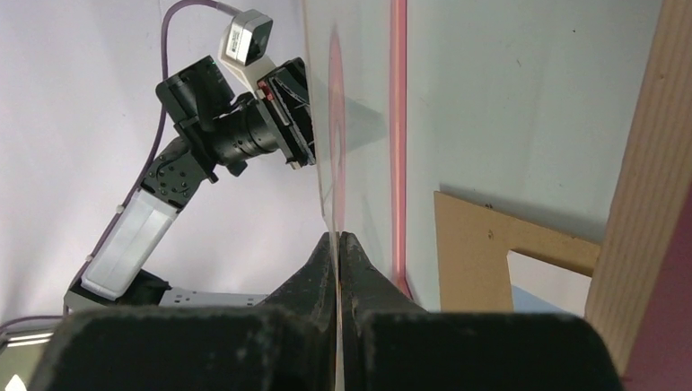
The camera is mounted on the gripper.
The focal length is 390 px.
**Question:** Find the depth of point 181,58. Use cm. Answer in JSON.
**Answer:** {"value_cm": 67.4}

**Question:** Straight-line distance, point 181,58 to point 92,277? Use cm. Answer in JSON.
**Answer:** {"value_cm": 39.5}

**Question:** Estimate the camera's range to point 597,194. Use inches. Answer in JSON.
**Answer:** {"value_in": 4.8}

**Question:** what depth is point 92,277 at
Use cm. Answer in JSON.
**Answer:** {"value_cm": 49.1}

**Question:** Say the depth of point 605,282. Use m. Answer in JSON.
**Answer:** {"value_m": 0.082}

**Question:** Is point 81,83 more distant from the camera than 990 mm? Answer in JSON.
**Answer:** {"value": false}

